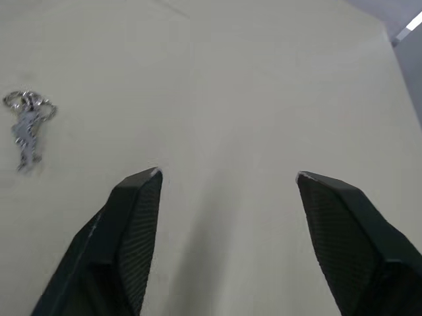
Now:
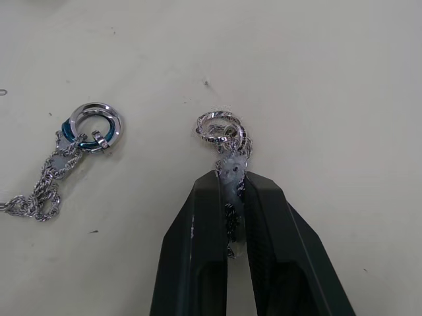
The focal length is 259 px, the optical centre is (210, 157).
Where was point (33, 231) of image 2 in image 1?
out of view
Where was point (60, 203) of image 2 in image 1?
out of view
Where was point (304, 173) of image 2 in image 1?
[91, 123]
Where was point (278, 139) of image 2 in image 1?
[75, 106]
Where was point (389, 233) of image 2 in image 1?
[142, 152]
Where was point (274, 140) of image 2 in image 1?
[72, 106]
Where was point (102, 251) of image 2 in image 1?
out of view
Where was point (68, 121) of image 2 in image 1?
out of view
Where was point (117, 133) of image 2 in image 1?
out of view
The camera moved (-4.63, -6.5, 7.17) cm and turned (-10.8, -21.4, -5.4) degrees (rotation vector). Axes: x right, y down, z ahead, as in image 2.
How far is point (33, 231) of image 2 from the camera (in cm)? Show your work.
Same point in image 1: out of view, so can't triangulate
Estimated depth ~ 8.8 cm
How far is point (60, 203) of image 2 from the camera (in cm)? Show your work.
Same point in image 1: out of view, so can't triangulate
Estimated depth ~ 9.2 cm
